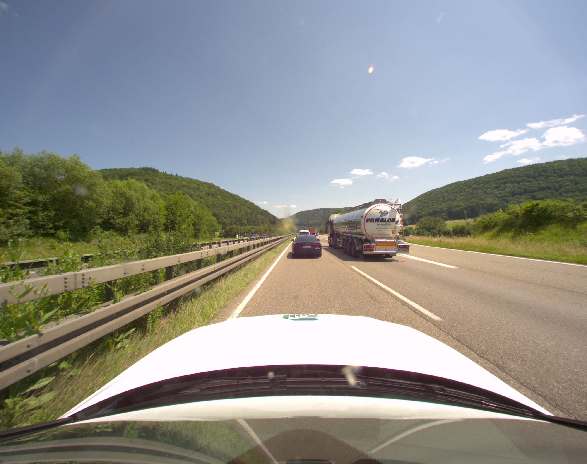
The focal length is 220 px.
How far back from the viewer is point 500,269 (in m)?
8.58

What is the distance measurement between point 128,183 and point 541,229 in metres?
56.1

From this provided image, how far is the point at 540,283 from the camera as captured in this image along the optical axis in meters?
6.15

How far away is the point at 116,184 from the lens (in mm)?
33962

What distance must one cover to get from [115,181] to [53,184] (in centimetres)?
1389

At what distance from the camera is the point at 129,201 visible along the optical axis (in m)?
38.1

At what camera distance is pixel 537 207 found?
26675mm

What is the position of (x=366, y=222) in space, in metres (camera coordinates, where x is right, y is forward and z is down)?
(3.66, 11.76, -0.43)

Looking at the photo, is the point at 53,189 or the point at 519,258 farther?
the point at 53,189

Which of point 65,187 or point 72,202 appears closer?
point 65,187

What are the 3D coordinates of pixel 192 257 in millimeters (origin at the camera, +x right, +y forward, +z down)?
(-2361, 4931, 590)

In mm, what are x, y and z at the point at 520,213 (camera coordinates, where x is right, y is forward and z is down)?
(28993, 28608, -2175)

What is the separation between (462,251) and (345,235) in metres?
8.86

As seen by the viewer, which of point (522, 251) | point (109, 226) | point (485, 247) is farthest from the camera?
point (109, 226)

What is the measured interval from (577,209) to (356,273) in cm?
3137

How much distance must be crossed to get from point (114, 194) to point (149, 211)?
17.4 feet

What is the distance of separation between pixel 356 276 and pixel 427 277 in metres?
2.25

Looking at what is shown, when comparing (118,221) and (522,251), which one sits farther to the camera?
(118,221)

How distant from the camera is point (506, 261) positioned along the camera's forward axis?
37.1 ft

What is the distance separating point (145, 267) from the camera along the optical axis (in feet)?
11.2

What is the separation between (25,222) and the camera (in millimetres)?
19306

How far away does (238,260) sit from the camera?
7.84m

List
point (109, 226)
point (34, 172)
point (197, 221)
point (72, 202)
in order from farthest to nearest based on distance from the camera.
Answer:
point (197, 221) > point (109, 226) > point (72, 202) > point (34, 172)
